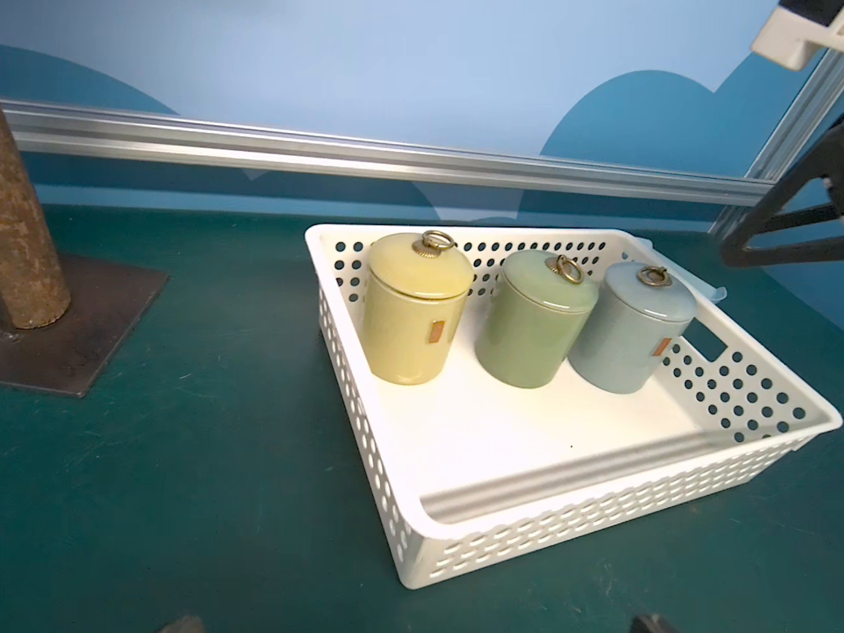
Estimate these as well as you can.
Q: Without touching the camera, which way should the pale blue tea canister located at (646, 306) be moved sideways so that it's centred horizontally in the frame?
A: left
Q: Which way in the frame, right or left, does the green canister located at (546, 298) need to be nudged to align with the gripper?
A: left
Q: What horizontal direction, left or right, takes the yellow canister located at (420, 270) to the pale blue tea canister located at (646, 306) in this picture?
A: right
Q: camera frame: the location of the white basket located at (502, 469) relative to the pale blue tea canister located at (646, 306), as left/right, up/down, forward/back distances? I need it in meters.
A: left by 0.118 metres, down by 0.113 metres, back by 0.030 metres
